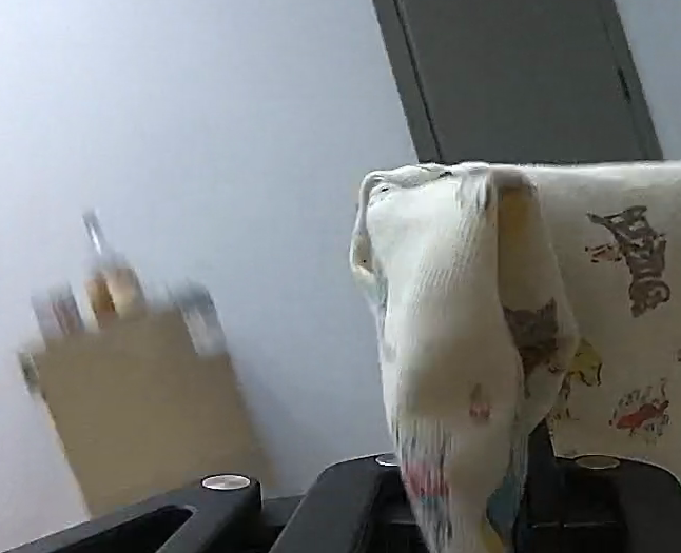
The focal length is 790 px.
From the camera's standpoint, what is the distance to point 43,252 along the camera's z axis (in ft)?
6.16

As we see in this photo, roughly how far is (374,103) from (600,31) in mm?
802

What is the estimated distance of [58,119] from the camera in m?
1.91

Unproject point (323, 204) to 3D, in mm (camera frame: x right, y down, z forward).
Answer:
(-47, -186, 2084)

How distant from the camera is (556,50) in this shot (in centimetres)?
228.0

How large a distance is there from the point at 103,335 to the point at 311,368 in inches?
25.78

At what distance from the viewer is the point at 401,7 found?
216.6cm

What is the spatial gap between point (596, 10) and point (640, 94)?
1.014ft

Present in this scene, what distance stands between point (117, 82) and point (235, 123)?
33.2cm

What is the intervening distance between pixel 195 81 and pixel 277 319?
0.65 metres

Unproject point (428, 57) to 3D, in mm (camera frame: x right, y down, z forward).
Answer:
(237, -617, 2176)

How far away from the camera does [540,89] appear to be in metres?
2.25

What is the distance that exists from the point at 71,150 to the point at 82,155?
34mm

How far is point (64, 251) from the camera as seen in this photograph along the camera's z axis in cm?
189.2

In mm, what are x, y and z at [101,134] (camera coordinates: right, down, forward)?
(-616, -349, 1938)

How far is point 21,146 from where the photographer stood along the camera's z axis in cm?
188.0

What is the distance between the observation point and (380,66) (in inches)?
84.94

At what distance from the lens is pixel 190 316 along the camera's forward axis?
1.58 m
